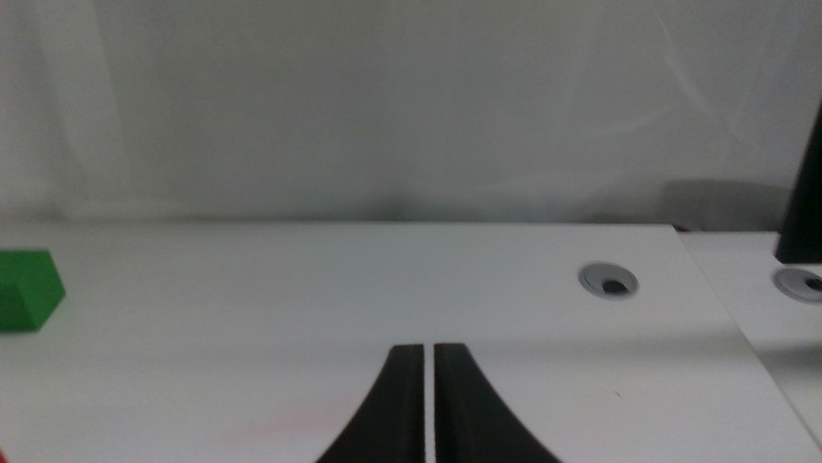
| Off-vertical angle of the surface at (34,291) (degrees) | 1 |
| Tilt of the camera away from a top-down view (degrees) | 56 |
